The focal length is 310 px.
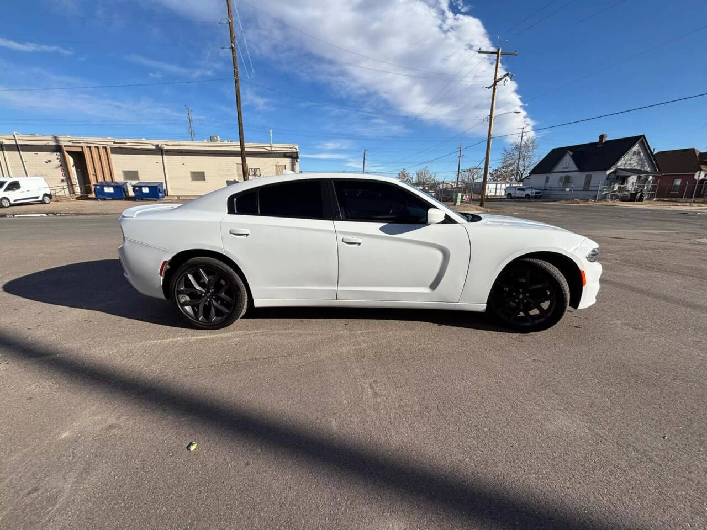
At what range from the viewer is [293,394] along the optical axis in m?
2.26

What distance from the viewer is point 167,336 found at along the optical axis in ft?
10.1

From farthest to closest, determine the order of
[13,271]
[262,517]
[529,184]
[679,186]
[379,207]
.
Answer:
1. [529,184]
2. [679,186]
3. [13,271]
4. [379,207]
5. [262,517]

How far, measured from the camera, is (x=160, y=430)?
6.30 feet

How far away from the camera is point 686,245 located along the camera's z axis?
338 inches

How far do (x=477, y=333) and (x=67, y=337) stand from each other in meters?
4.09

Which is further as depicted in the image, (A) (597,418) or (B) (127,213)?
(B) (127,213)

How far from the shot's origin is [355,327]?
3314mm

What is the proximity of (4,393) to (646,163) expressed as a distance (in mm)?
55608

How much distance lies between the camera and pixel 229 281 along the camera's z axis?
123 inches

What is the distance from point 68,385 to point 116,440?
0.88 meters

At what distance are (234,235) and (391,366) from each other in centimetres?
193

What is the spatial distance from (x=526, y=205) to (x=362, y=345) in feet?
103

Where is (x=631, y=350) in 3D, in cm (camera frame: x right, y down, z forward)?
(264, 81, 293)

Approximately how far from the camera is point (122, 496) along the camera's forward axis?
1.51 meters

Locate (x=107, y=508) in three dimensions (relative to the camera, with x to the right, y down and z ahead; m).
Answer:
(-1.15, 1.14, 1.45)

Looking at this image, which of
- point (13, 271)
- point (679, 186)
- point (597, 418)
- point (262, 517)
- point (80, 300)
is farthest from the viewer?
point (679, 186)

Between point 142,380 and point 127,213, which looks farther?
point 127,213

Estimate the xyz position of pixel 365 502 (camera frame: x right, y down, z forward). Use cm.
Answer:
(6, 116, 151)

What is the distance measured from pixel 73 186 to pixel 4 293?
30046mm

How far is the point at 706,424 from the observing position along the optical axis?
79.1 inches

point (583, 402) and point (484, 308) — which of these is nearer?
point (583, 402)

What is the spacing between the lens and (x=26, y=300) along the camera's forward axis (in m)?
3.92
